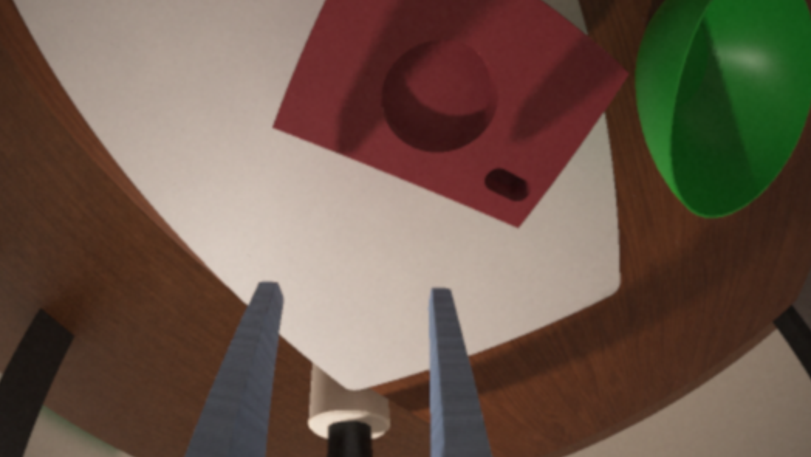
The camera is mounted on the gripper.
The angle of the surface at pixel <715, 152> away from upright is 30 deg.
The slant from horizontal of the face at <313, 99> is 0 deg.
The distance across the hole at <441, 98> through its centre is 4 cm.
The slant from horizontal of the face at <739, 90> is 54 deg.
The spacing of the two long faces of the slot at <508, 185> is 1 cm.
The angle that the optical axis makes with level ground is 52 deg.
